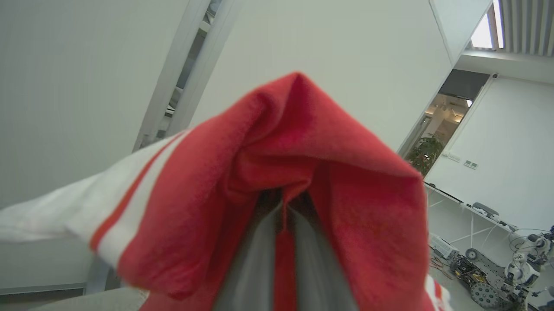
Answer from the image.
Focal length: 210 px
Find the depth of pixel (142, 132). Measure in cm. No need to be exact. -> 44 cm from the camera.
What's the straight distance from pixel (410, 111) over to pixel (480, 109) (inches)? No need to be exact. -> The distance is about 120 in.
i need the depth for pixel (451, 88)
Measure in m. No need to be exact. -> 3.24 m.
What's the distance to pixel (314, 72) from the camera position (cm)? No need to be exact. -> Maybe 61 cm.
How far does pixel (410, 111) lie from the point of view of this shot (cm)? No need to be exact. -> Close to 101 cm.
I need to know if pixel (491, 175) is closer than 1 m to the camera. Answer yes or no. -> no
